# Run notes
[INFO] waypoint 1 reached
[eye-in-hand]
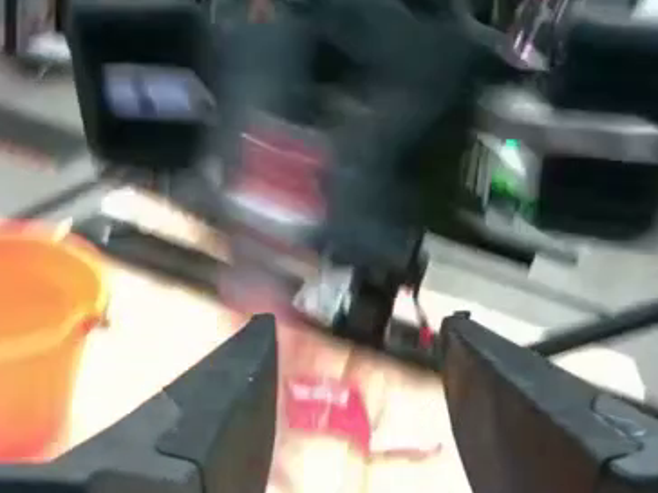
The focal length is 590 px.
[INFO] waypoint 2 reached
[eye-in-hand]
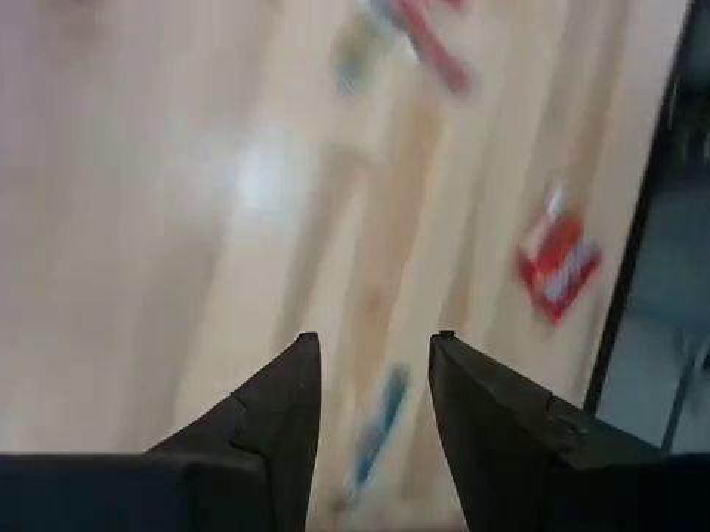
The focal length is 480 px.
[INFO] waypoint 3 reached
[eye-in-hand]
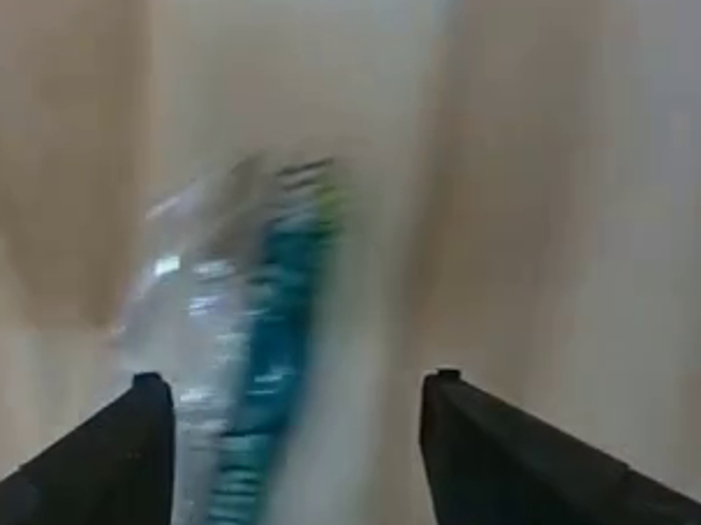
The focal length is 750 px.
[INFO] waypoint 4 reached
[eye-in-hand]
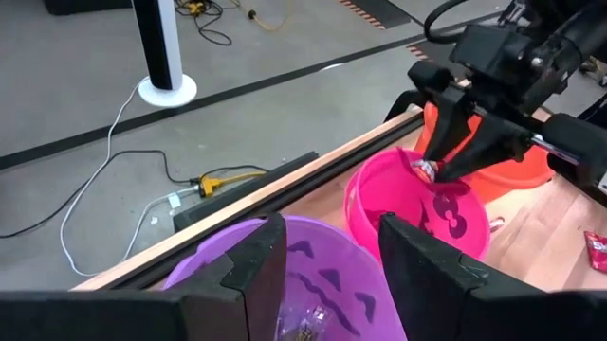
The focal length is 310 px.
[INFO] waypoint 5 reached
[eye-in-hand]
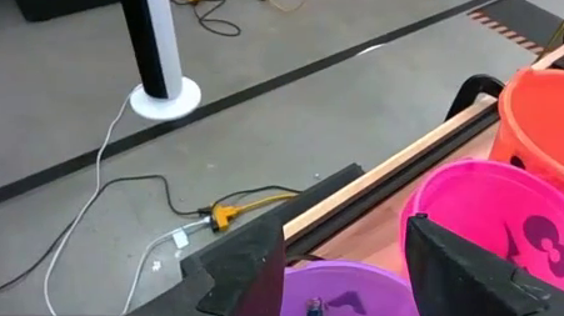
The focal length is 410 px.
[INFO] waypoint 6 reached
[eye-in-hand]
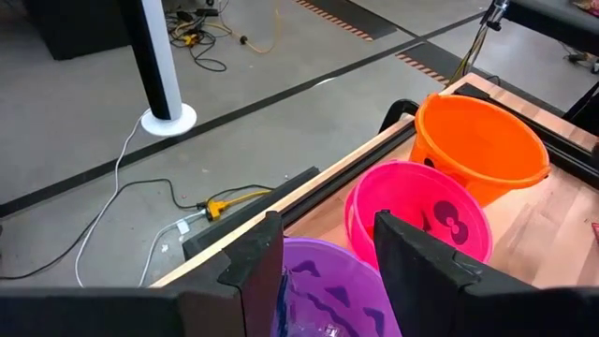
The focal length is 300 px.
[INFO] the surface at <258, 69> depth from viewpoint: 85.3 inches.
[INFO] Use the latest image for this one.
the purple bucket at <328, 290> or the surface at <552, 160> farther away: The surface at <552, 160>.
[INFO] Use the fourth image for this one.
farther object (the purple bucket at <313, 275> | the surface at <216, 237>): The purple bucket at <313, 275>.
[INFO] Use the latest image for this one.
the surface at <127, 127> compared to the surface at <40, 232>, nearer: The surface at <40, 232>.
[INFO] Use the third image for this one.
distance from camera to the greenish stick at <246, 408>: 5.1 inches.
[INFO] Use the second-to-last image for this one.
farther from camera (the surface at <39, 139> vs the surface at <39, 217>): The surface at <39, 139>.
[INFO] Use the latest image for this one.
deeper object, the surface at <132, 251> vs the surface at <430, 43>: The surface at <430, 43>.
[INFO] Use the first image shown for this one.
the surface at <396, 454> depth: 21.7 inches.
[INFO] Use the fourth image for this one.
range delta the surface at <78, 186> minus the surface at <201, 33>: -32.5 inches.
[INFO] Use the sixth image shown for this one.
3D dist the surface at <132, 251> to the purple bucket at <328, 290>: 45.4 inches.
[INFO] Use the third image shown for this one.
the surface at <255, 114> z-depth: 4.5 inches.
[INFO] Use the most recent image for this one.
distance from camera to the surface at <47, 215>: 49.2 inches.
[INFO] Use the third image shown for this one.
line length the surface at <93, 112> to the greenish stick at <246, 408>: 2.2 inches.
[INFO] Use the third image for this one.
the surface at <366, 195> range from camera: 4.9 inches.
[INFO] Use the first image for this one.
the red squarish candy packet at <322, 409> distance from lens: 22.5 inches.
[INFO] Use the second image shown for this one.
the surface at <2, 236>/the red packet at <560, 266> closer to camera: The surface at <2, 236>.
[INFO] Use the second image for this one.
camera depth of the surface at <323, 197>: 12.6 inches.
